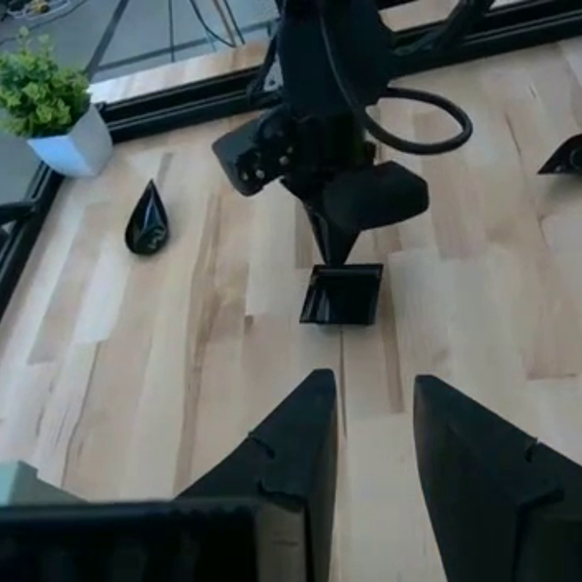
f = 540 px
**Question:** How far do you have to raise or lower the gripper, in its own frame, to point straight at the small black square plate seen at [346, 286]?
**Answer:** 3.4 in down

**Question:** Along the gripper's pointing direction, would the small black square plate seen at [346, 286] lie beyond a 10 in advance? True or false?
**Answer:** true

